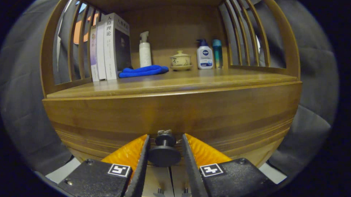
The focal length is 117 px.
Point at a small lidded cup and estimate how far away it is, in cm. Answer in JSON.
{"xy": [180, 59], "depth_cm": 39.1}
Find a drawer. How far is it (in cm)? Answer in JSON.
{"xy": [172, 117], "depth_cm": 13.6}
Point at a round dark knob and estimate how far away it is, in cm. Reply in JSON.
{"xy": [164, 154], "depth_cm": 10.8}
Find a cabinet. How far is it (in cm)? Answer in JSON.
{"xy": [258, 132], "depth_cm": 13.5}
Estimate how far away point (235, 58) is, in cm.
39.0
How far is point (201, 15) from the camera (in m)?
0.403
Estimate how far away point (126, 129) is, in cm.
14.4
